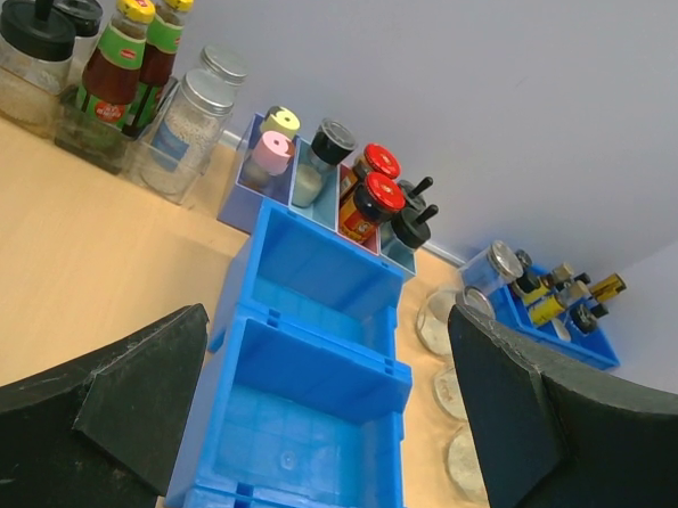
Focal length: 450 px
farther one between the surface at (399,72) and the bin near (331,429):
the surface at (399,72)
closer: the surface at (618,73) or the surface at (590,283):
the surface at (618,73)
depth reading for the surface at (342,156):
64 cm
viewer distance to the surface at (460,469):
58 cm
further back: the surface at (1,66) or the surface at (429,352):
the surface at (429,352)
